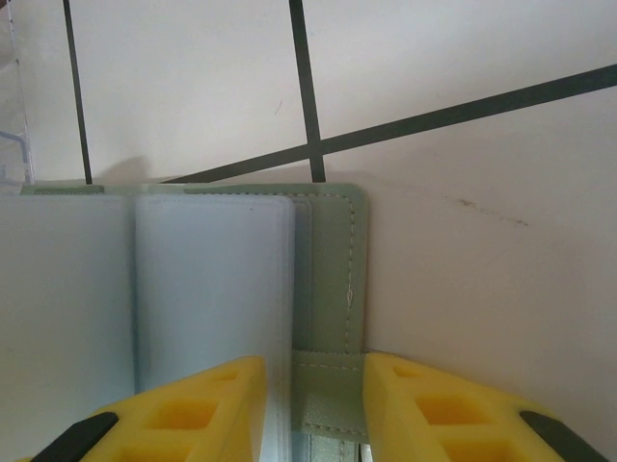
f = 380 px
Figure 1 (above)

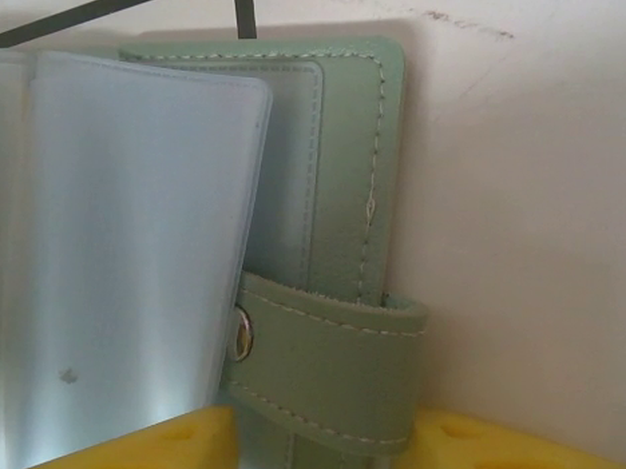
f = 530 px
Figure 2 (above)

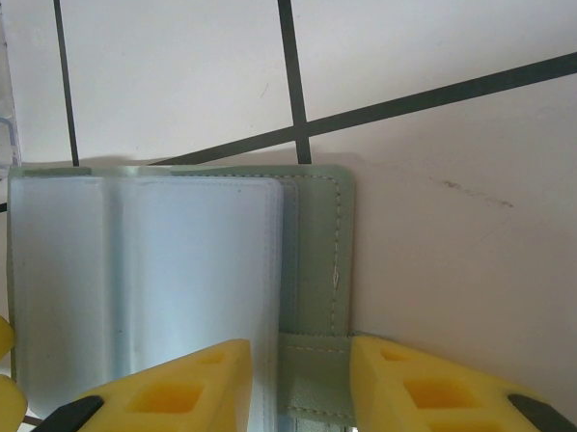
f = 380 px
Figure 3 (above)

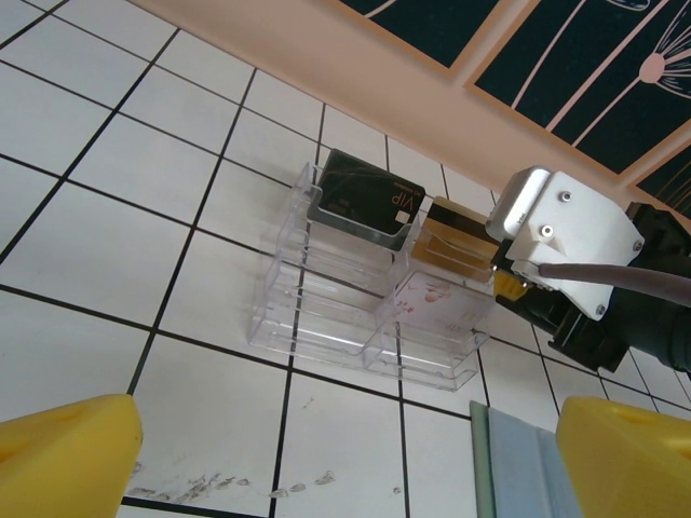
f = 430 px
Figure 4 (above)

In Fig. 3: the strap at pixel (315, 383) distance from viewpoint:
4 in
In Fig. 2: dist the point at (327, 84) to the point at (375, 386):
2 in
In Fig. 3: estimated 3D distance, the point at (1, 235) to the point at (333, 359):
7 in
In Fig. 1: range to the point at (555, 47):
3 in
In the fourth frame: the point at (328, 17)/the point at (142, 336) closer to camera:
the point at (142, 336)
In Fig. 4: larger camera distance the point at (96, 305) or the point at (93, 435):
the point at (96, 305)
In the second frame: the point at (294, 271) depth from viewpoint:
4 in
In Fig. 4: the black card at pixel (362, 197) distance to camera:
12 in
